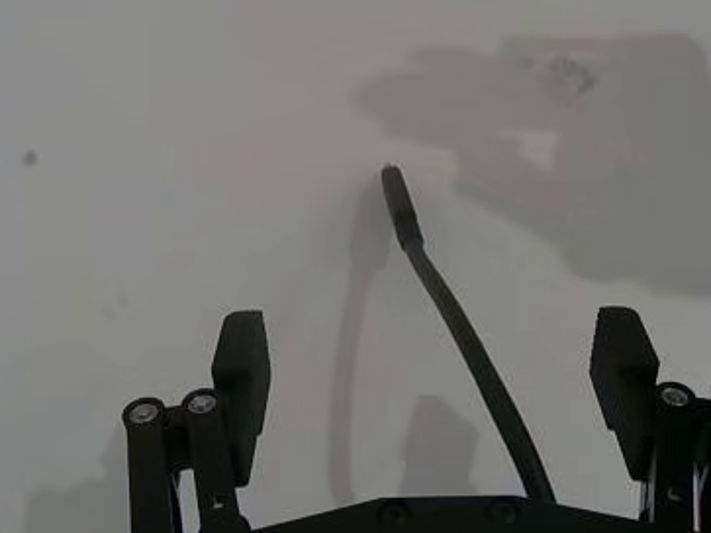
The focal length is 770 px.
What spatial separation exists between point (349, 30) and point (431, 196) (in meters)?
0.078

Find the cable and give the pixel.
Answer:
(467, 339)

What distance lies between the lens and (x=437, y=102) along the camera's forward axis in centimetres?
26.6

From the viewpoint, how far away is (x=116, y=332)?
0.787ft

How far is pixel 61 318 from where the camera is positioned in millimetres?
244

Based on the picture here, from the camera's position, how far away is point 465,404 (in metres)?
0.222

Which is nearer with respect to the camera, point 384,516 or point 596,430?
point 384,516

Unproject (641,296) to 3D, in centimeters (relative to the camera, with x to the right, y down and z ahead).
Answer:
(8.7, 0.9, 23.0)

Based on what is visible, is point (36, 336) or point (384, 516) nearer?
point (384, 516)

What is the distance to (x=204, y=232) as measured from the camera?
249 mm

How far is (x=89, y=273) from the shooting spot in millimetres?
249

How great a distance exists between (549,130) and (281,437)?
5.25 inches

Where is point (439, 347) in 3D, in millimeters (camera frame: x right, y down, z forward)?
(25, 24, 230)

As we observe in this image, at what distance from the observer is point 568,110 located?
0.260 m

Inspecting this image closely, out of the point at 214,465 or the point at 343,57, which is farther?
the point at 343,57

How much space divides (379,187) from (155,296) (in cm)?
7.8

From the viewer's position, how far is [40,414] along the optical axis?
9.19 inches

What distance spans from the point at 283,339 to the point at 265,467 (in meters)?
0.037
